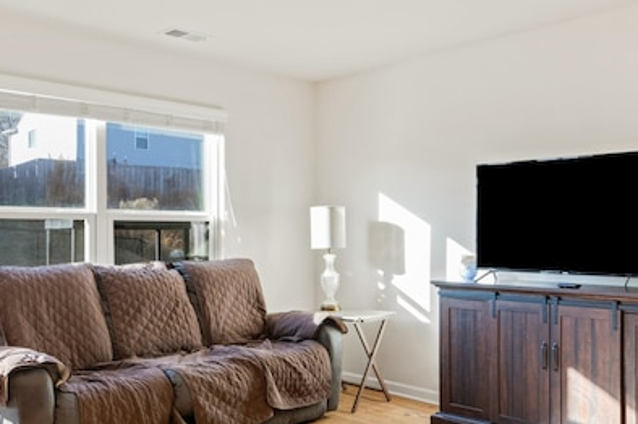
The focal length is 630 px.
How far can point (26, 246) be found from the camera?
3920 millimetres

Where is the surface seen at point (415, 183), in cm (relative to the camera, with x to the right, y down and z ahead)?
(72, -21, 473)

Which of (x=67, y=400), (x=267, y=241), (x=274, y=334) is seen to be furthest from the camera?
(x=267, y=241)

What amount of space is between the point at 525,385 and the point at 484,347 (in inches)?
12.5

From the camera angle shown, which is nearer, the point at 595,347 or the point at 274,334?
the point at 595,347

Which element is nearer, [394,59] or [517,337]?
[517,337]

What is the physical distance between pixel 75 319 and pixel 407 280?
7.83ft

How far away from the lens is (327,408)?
4206 mm

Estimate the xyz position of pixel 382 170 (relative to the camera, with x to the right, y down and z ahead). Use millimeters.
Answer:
(499, -319, 4975)

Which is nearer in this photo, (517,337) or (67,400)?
(67,400)

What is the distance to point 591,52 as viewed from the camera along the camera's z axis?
3.81m

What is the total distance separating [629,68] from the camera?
366 cm

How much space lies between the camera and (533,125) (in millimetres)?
4075

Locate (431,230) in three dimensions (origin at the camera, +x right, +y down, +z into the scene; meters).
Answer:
(0.82, 0.14, 4.60)

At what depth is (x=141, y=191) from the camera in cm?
450

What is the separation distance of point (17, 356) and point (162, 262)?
1.52 m

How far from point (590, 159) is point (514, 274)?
3.04 feet

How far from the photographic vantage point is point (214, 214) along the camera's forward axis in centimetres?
488

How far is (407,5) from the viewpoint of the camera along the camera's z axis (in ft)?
12.0

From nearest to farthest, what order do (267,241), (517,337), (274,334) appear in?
(517,337) → (274,334) → (267,241)

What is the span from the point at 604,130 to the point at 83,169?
10.7ft

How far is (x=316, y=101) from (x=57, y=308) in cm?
294

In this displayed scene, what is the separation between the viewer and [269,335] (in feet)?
14.4
